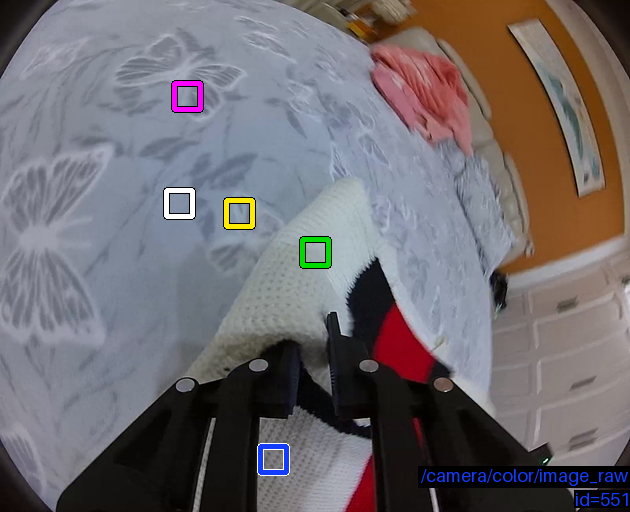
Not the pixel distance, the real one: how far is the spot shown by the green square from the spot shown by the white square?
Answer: The distance of the spot shown by the green square from the spot shown by the white square is about 9.2 cm.
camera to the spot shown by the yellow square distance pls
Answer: From where the picture was taken, the spot shown by the yellow square is about 16.1 cm away.
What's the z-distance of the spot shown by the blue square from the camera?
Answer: The spot shown by the blue square sits 11.5 cm from the camera.
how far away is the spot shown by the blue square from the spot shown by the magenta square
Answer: The distance of the spot shown by the magenta square from the spot shown by the blue square is about 27.4 cm.
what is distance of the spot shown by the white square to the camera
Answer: The spot shown by the white square sits 13.0 cm from the camera.
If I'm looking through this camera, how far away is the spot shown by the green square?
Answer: The depth of the spot shown by the green square is 15.3 cm.
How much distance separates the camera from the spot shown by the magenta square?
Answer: The estimated depth of the spot shown by the magenta square from the camera is 14.5 cm.
